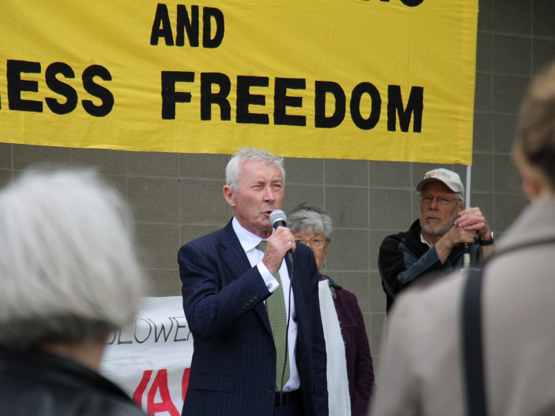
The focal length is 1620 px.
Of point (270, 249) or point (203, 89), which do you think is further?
point (203, 89)

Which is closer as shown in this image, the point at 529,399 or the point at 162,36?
the point at 529,399

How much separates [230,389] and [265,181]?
1.24 metres

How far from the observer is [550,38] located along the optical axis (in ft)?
51.7

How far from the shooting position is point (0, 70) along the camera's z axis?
24.4 feet

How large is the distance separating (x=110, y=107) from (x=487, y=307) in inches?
215

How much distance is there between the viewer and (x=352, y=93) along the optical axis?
8612 millimetres

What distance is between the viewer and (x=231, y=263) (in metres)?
7.19

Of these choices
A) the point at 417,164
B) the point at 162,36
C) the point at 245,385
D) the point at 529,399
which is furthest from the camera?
the point at 417,164

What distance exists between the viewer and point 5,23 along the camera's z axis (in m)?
7.51

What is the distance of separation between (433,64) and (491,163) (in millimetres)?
6286

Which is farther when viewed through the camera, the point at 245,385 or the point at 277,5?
the point at 277,5

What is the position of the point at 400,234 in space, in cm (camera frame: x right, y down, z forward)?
(70, 15, 929)

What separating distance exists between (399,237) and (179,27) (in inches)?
73.6

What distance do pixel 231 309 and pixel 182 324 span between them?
3.20m

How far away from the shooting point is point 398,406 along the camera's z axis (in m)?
2.52

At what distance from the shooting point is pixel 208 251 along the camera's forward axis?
719cm

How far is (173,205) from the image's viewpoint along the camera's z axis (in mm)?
13214

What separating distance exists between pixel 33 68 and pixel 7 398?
5.30 m

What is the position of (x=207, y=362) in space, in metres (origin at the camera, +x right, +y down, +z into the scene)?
(-0.30, 0.66, 6.93)

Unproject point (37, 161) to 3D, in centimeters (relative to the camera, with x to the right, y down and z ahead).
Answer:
(-184, -36, 1242)

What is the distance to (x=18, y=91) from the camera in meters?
7.51

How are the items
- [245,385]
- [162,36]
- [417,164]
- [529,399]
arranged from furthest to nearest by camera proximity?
1. [417,164]
2. [162,36]
3. [245,385]
4. [529,399]
